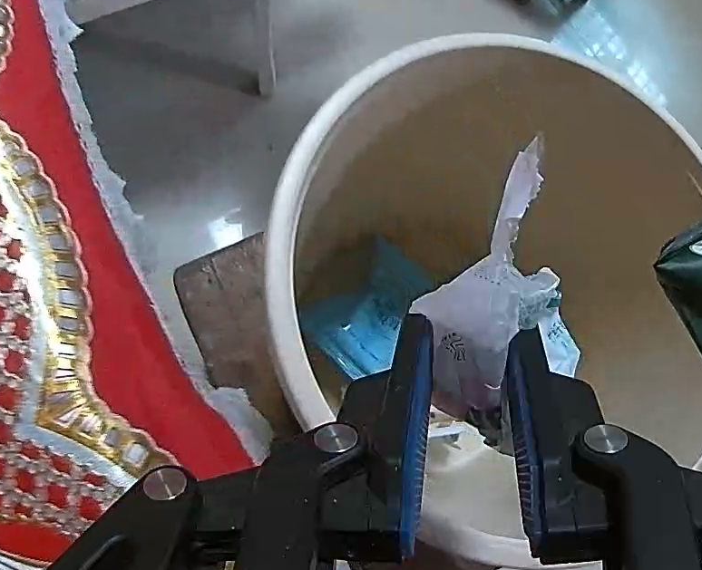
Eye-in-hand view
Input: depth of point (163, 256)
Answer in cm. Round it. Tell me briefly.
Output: Roughly 93 centimeters.
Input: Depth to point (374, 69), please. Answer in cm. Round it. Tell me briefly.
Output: Approximately 24 centimeters.
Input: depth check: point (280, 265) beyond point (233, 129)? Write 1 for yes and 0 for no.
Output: 0
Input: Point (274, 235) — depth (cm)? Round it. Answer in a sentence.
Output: The camera is 22 centimeters from point (274, 235).
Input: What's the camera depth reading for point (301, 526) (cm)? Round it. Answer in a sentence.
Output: It's 7 centimeters away.
